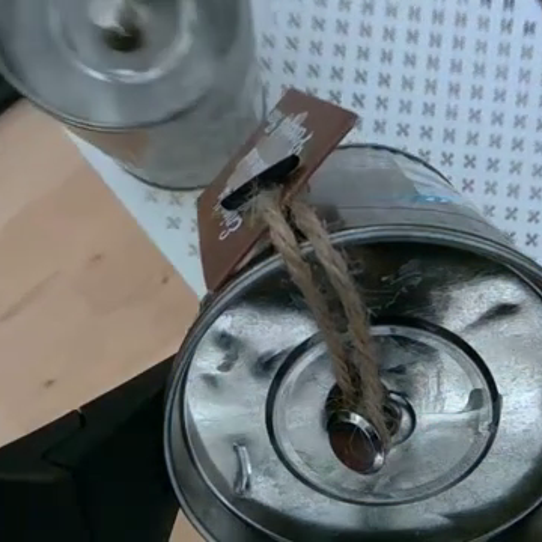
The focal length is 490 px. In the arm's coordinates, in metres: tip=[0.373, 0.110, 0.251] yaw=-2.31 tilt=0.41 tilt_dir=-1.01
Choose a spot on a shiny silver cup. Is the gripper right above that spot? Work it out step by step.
Shiny silver cup: at (393, 408)
Where the gripper would land: (366, 361)
Offset right in the picture ≈ -0.004 m
Offset up in the picture ≈ -0.002 m
Picture right, in the arm's axes = (cos(yaw), sin(yaw)) = (cos(-2.31), sin(-2.31)) = (-0.674, -0.739)
Picture up, in the arm's axes = (-sin(yaw), cos(yaw)) = (0.739, -0.674)
Move = offset right × picture right + offset up × picture up = -0.004 × (-0.674, -0.739) + (-0.002) × (0.739, -0.674) = (0.001, 0.004) m
Target = tip + move = (0.373, 0.110) + (0.001, 0.004) = (0.374, 0.114) m
Length of the move = √(0.001² + 0.004²) = 0.004 m
Lined up (within 0.02 m)? 0.004 < 0.02, so yes
